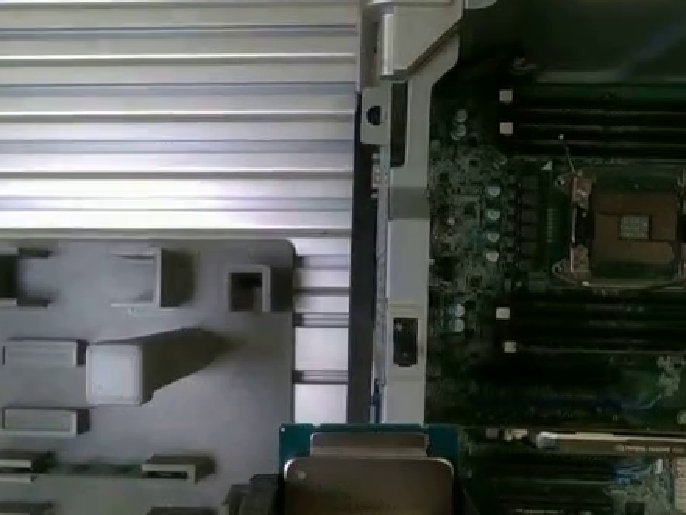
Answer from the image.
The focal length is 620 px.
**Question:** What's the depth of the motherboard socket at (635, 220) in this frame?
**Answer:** The motherboard socket at (635, 220) sits about 40.1cm away.

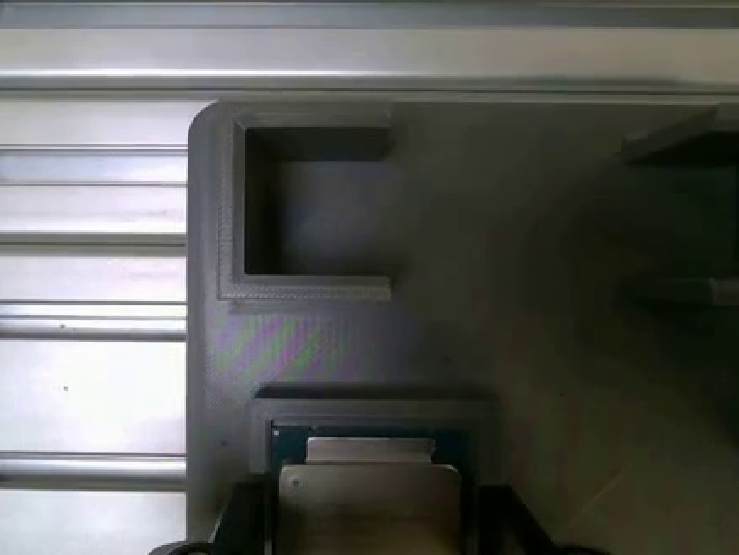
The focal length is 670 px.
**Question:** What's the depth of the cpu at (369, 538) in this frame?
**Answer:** The cpu at (369, 538) sits about 14.5cm away.

